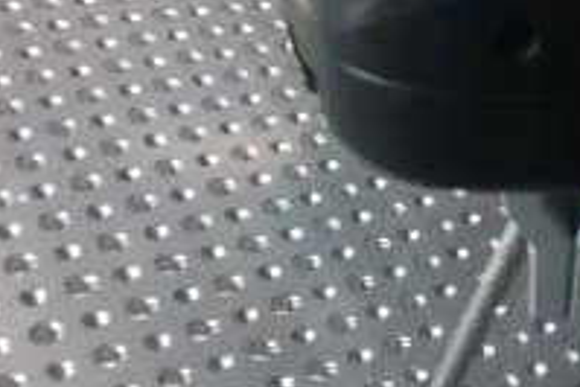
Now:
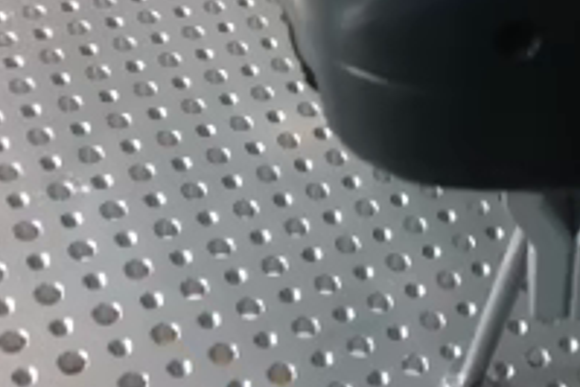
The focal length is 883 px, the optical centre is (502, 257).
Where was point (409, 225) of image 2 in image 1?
[369, 245]
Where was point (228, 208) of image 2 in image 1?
[178, 222]
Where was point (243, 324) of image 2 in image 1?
[194, 346]
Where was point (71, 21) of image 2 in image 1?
[7, 23]
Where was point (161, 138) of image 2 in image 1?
[106, 147]
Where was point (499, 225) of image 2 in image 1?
[464, 245]
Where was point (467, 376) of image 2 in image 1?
out of view
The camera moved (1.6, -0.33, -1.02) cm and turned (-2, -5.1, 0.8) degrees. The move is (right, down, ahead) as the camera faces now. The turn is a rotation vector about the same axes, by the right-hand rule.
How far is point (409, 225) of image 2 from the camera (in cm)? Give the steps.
In image 1: (369, 245)
Lens distortion: small
Without the rotation = (369, 245) rotated by (2, 5.1, -0.8) degrees = (448, 216)
Shift in x = 448 - 409 = 39 px
Pixels from centre = 448 - 502 = -54 px
Depth = (focal length × move right - pixels from centre × move ahead) / shift = (883 × 1.6 - (-54) × (-1.02)) / 39 = (1412.8 - 55.08) / 39 = 1357.72 / 39 = 34.8 cm
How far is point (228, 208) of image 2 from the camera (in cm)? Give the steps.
In image 1: (178, 222)
Lens distortion: small
Without the rotation = (178, 222) rotated by (2, 5.1, -0.8) degrees = (263, 196)
Shift in x = 263 - 228 = 35 px
Pixels from centre = 263 - 502 = -239 px
Depth = (focal length × move right - pixels from centre × move ahead) / shift = (883 × 1.6 - (-239) × (-1.02)) / 35 = (1412.8 - 243.78) / 35 = 1169.02 / 35 = 33.4 cm
